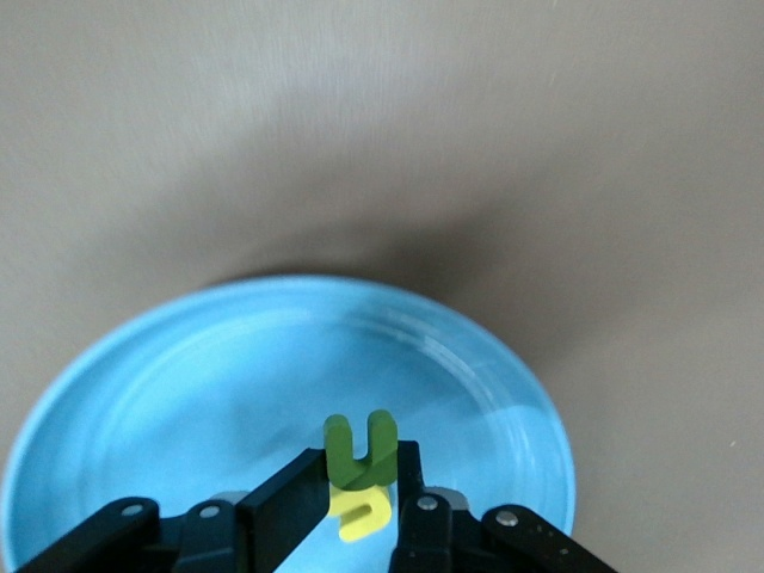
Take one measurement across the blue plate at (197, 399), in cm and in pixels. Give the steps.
Actual size ~ 16.6 cm
Edges: (22, 431), (547, 396)
Size in pixels = sqrt((547 - 22)**2 + (431 - 396)**2) = 526 px
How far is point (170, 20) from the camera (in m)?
0.14
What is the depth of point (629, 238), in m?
0.17
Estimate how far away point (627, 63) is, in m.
0.15
